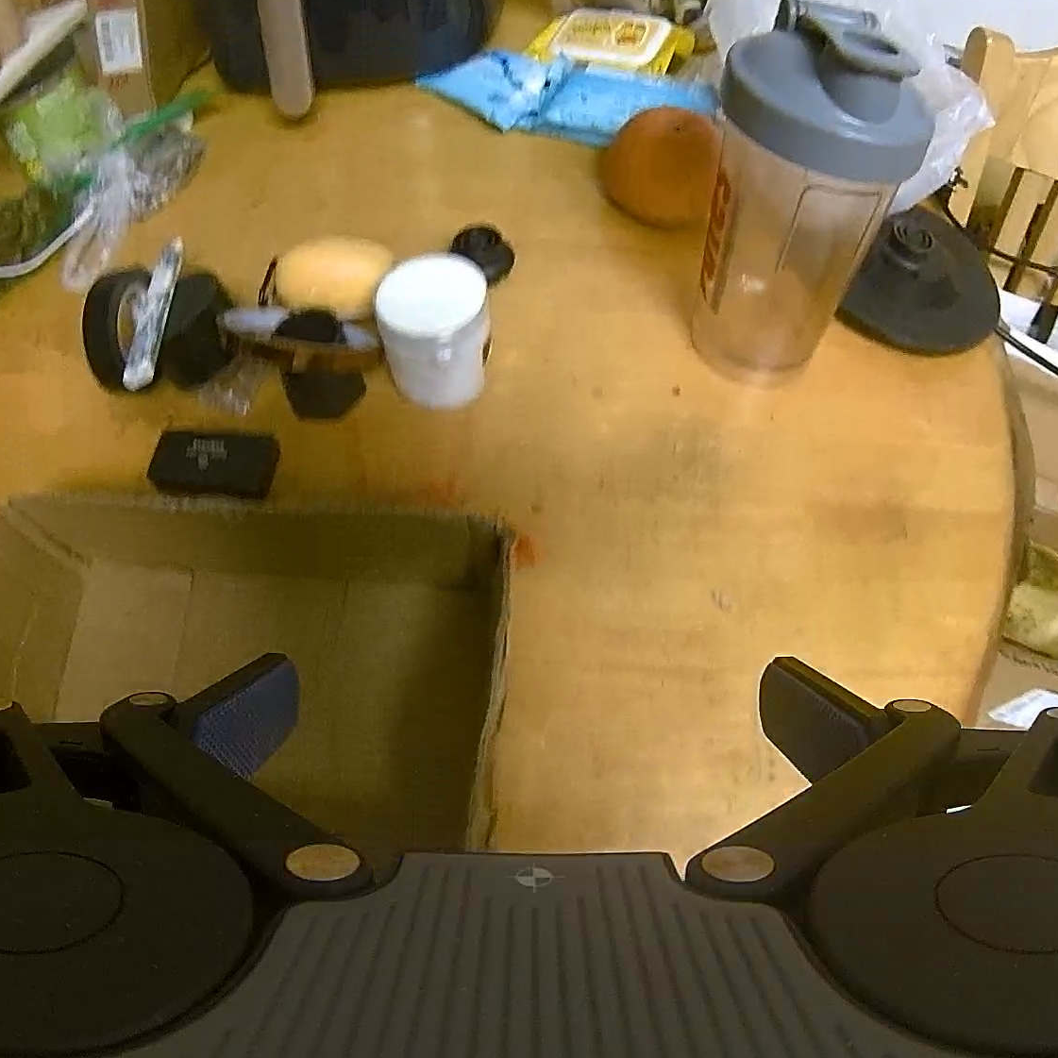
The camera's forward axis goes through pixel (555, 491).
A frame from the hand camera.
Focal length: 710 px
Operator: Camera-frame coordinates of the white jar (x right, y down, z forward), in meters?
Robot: (-0.044, -0.070, 0.313)
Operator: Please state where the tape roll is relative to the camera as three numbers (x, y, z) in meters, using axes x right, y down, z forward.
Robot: (-0.220, -0.084, 0.320)
